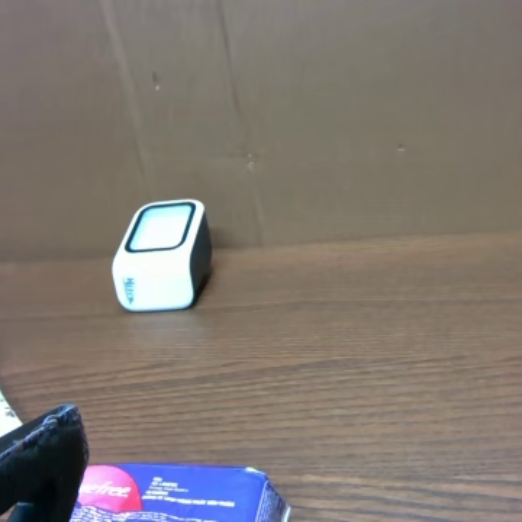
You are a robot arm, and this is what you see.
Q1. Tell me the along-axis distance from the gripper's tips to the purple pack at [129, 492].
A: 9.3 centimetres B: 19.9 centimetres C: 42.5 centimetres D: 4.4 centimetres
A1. A

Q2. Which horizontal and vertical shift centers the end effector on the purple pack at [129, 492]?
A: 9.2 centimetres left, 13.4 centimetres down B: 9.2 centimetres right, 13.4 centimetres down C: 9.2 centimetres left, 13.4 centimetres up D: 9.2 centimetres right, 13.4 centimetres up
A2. A

